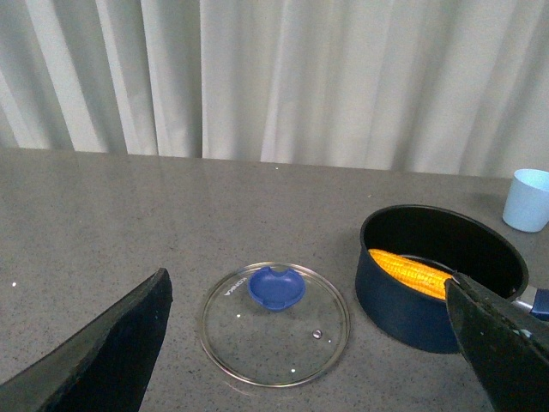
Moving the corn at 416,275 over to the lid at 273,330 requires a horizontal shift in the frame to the left.
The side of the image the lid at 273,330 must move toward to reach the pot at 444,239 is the right.
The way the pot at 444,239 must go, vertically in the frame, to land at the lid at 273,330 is down.
